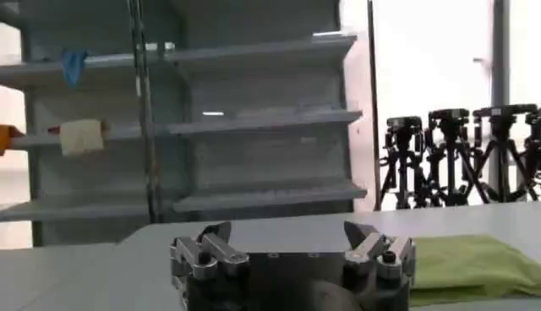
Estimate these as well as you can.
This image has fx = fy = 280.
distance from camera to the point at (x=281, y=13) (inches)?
64.2 in
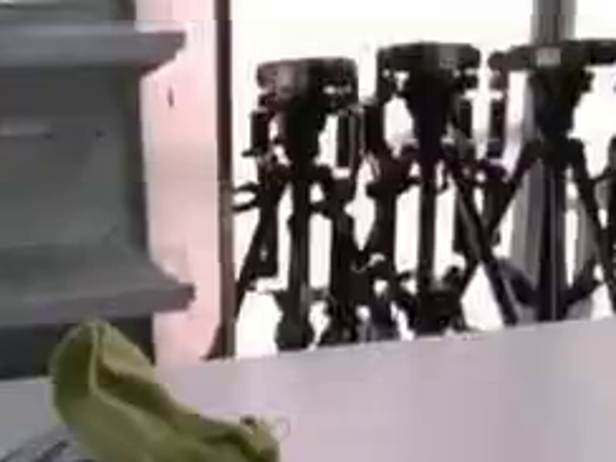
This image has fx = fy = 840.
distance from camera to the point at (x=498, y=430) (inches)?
21.8 in
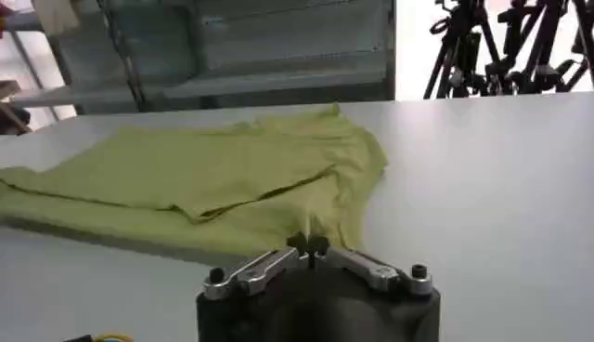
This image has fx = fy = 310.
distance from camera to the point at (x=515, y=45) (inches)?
39.5 in
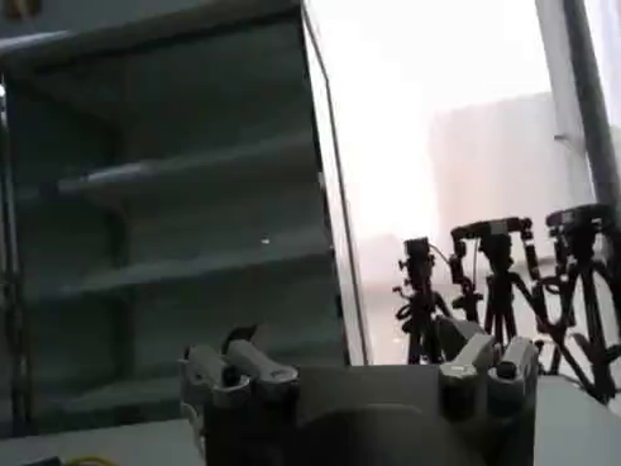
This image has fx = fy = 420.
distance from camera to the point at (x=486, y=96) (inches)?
68.5 in
